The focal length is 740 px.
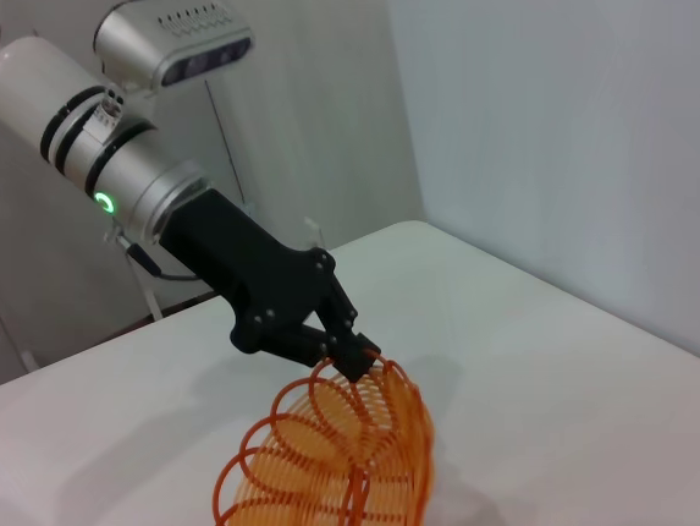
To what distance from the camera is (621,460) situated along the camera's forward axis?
49.8 centimetres

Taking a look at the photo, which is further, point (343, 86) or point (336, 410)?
point (343, 86)

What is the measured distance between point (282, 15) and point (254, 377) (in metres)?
0.930

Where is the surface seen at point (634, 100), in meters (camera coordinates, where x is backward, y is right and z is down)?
(-0.538, 0.206, -0.117)

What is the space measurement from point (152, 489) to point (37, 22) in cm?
144.0

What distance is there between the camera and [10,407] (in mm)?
702

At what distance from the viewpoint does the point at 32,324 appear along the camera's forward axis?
1.968 meters

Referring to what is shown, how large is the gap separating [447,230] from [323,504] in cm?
48.2

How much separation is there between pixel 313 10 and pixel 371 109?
0.212m

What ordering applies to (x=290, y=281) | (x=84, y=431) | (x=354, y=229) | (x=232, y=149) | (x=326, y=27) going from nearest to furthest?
(x=290, y=281) → (x=84, y=431) → (x=326, y=27) → (x=354, y=229) → (x=232, y=149)

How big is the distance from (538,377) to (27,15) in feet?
5.008

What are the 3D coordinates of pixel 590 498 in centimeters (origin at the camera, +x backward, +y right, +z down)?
(-47.4, 15.3, 14.9)

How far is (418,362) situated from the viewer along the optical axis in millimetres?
641

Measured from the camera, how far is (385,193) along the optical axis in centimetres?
133.5

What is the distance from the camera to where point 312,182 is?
161.6 cm

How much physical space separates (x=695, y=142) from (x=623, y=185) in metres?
0.083

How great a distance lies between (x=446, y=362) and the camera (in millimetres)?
634

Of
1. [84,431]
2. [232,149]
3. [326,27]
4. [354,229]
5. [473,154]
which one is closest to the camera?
[84,431]

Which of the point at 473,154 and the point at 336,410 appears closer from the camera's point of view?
the point at 336,410

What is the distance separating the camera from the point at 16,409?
697 millimetres

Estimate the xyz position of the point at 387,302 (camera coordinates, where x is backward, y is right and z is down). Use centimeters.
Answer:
(-74.3, 3.8, 4.0)

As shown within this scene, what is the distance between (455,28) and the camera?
70.0cm
